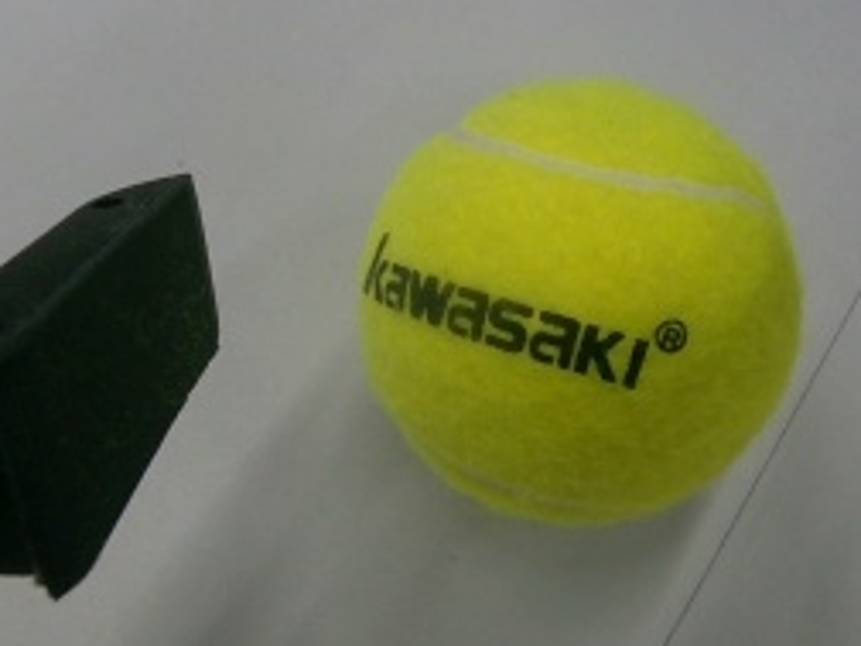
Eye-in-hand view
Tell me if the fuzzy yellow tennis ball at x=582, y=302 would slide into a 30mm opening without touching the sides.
nope
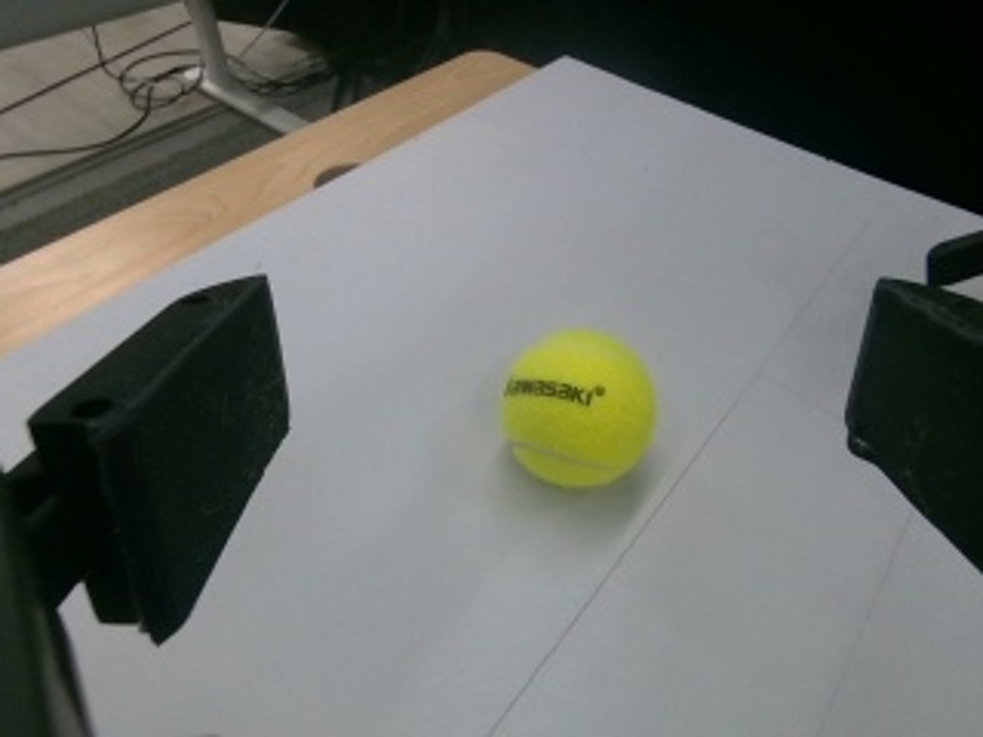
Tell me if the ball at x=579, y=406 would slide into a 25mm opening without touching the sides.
nope
